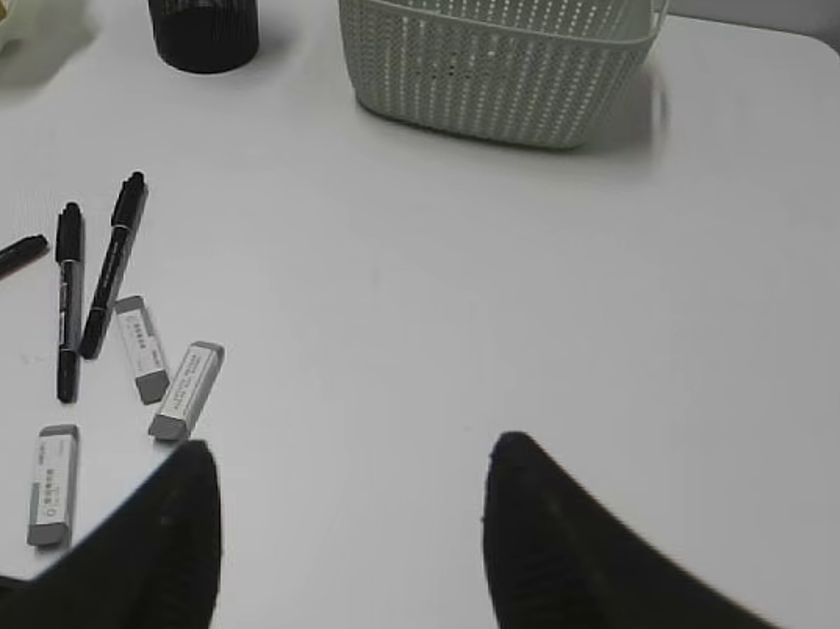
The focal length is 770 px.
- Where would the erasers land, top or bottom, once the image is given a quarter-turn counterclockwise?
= bottom
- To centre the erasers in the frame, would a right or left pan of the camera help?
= left
